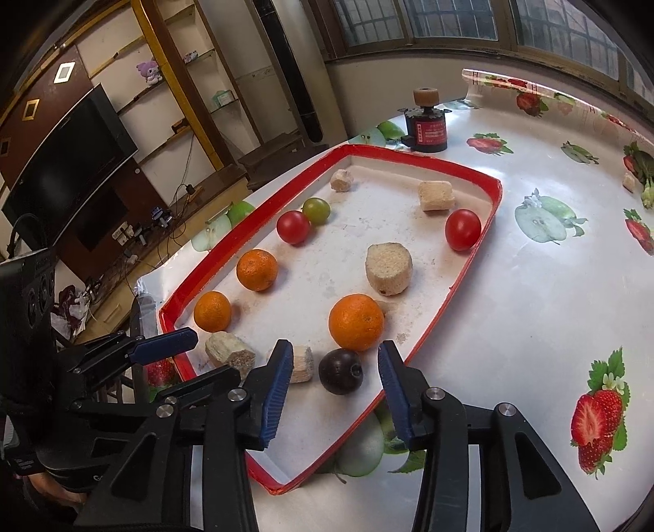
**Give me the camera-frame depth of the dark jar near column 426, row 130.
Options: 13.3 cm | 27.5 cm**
27.5 cm

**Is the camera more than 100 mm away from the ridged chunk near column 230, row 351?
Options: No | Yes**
Yes

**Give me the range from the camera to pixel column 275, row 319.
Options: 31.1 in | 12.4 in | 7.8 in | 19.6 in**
7.8 in

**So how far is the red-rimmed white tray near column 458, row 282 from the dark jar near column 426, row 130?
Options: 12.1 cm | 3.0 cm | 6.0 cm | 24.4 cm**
24.4 cm

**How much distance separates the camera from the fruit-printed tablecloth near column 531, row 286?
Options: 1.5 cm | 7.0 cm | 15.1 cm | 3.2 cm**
15.1 cm

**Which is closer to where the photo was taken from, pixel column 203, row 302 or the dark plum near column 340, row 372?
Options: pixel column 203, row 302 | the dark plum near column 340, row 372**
the dark plum near column 340, row 372

